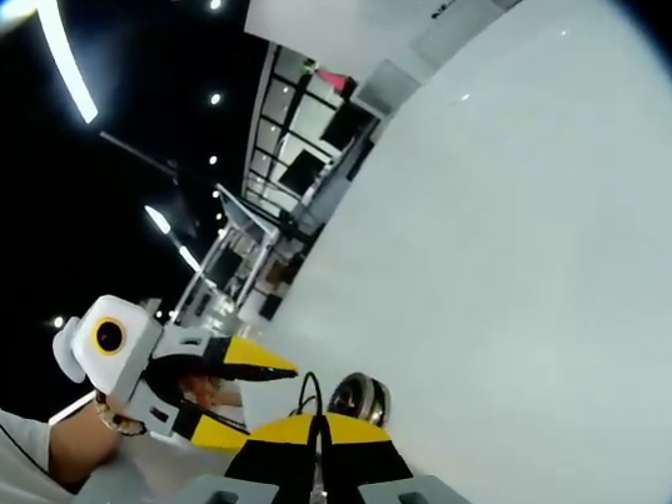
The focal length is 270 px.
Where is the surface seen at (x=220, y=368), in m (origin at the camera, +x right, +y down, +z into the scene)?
(-0.071, 0.071, 0.140)

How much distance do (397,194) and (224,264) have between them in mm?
3642

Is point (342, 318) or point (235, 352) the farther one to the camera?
point (342, 318)

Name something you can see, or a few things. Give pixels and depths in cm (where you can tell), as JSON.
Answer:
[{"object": "wheel", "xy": [358, 398], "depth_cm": 13.4}, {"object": "ring", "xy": [304, 395]}]

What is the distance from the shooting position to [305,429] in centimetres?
7.4

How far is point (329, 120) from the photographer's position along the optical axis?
10.898ft

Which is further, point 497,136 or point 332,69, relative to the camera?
point 332,69

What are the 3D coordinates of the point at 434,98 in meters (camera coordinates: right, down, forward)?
(0.243, -0.380, 0.534)

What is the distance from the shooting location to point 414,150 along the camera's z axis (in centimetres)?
41.6

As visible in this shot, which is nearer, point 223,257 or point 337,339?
point 337,339

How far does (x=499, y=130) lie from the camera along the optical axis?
20.1 centimetres

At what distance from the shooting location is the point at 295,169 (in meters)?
2.775

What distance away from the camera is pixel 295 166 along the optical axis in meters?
2.779

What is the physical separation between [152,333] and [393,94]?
1.852m

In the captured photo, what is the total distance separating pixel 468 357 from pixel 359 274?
0.202 metres

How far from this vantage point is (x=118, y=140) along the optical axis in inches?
19.85

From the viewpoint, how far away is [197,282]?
16.325 ft

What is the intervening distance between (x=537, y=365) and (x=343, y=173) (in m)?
2.251
